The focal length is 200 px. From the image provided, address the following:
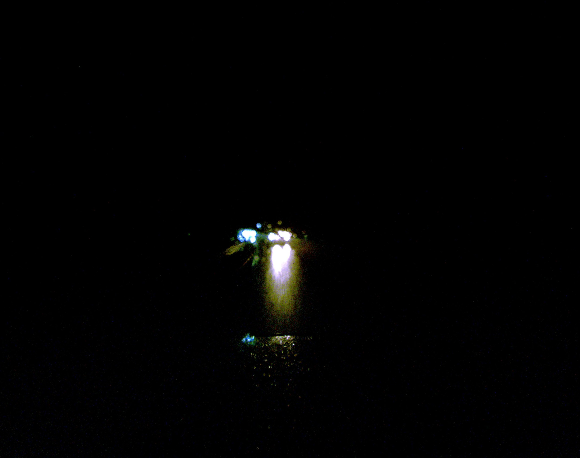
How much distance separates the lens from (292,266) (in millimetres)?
9215

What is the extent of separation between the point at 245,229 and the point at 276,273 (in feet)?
240

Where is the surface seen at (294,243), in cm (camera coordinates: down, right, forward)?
(134, 32, 2239)

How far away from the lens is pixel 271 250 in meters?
16.6

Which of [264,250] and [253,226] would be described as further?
[253,226]

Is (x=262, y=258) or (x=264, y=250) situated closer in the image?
(x=262, y=258)

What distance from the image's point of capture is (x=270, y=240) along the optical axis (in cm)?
2936

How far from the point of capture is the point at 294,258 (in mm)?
11563

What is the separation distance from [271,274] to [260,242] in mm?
18051

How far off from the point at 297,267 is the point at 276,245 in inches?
546

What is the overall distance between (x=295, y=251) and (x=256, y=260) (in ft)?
13.0

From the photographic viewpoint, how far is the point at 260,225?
64.3 meters

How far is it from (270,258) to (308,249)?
4586 millimetres

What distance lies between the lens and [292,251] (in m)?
14.7

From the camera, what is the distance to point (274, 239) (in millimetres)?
22947

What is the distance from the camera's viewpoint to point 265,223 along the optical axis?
59.4 meters

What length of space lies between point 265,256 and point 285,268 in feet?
14.1

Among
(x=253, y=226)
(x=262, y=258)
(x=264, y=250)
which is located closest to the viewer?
(x=262, y=258)

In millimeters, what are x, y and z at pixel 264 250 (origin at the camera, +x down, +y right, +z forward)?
(1542, -2129, 16505)

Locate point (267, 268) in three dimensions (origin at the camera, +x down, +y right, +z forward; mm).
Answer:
(1623, -1042, 8914)

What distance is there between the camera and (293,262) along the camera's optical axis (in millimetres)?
10108

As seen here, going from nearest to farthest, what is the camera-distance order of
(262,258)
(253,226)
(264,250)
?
(262,258)
(264,250)
(253,226)
